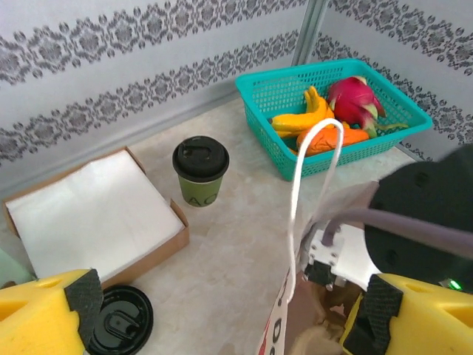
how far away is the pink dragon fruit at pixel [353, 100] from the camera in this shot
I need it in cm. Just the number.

63.7

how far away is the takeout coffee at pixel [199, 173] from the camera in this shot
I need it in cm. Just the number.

43.3

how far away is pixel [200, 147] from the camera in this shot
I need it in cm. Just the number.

45.6

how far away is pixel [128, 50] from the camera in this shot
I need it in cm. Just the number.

51.8

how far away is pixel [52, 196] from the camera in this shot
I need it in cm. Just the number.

46.1

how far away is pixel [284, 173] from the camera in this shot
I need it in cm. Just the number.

57.2

